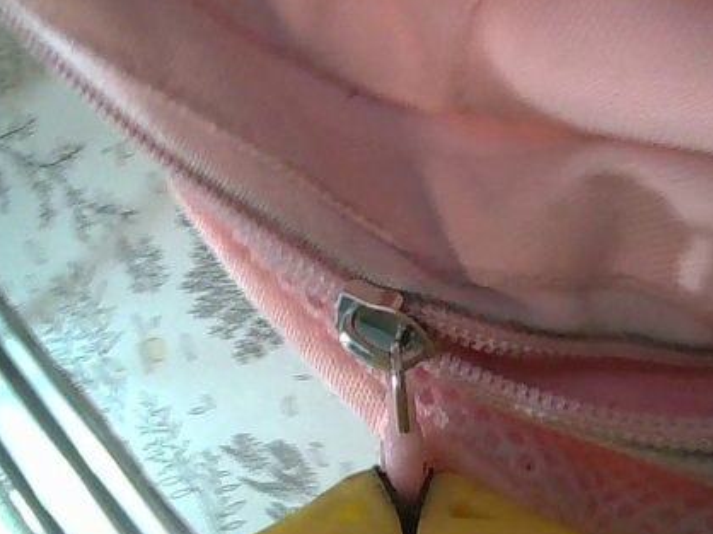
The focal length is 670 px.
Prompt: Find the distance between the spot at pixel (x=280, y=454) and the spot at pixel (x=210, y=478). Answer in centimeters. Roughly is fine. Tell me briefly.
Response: My estimate is 3 centimeters.

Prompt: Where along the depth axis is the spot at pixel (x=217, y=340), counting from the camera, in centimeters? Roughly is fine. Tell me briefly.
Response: 20 centimeters, roughly.

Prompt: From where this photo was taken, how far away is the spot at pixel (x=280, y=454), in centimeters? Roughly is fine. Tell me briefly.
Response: Close to 19 centimeters.

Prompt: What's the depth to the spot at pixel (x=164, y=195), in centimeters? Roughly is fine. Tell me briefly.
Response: Depth: 21 centimeters.

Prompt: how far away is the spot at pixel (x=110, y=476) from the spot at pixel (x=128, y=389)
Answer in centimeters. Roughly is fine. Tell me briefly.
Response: Somewhere around 3 centimeters.

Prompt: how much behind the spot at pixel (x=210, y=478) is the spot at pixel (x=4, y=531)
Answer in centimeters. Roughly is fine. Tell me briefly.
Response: 5 centimeters farther.

